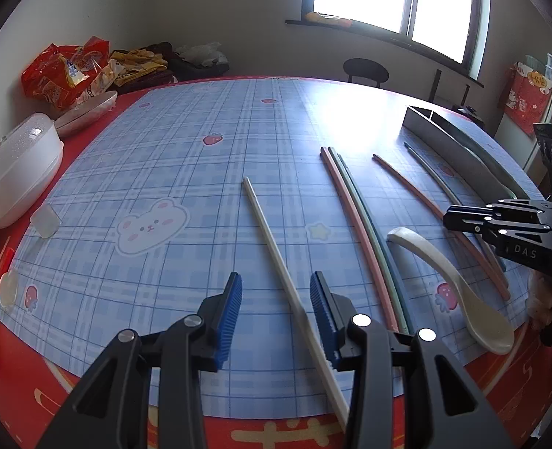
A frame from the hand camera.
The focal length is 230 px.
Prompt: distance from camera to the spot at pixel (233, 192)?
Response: 192 mm

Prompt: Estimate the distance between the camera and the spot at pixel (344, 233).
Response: 168 mm

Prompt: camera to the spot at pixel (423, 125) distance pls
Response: 288 mm

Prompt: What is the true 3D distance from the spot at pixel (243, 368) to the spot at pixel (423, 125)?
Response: 401 mm

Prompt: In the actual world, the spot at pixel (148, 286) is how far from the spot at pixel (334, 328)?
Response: 122 mm

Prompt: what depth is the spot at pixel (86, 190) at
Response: 193 mm

